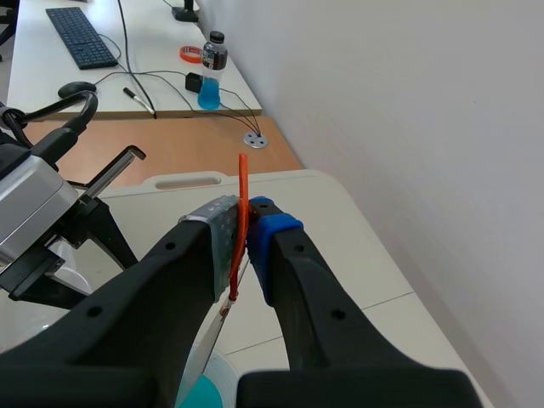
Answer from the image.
Please report the distance between the lens and the surface at [131, 213]. A rough figure will do. Say it as you would aloud.
Answer: forty-five centimetres
Let me check the distance from the surface at [310, 91] to the surface at [485, 116]. A rough figure will do. Say it as you would aloud.
Answer: forty-seven centimetres
What's the depth of the surface at [310, 91] in this frame? A rough figure will do. Say it as you would aloud.
Answer: eighty-eight centimetres
Please report the distance between the lens and the surface at [149, 125]. A rough figure will do. Say it as you would aloud.
Answer: ninety-one centimetres
what depth is the surface at [457, 76] at
A rough figure will do. Say it as you would aloud.
Answer: fifty-four centimetres
I'd like the distance from the camera to the surface at [333, 243]. A rough figure will do. Say it as you would aloud.
Answer: fifty-one centimetres
Is the surface at [485, 116] further back in the scene than the surface at [138, 14]? (Y/N)
Answer: N
